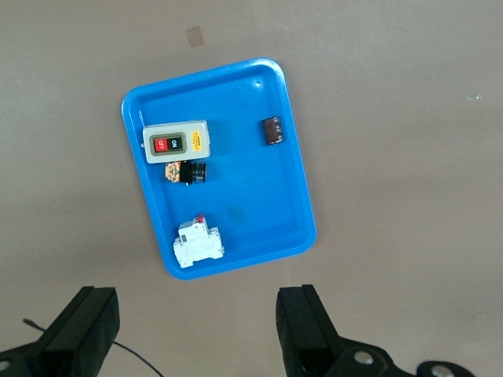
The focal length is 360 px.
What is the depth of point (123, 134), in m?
0.610
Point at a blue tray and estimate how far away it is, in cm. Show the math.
Location: (253, 196)
Edge pixels: (197, 72), (244, 266)
Apparent size = sqrt((244 - 197)^2 + (266 - 72)^2) = 200 px
Actual size: about 33.1 cm
Distance = focal length * actual size / apparent size = 360 * 33.1 / 200 = 59.6 cm
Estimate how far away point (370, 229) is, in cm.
64.8
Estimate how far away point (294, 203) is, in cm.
62.9
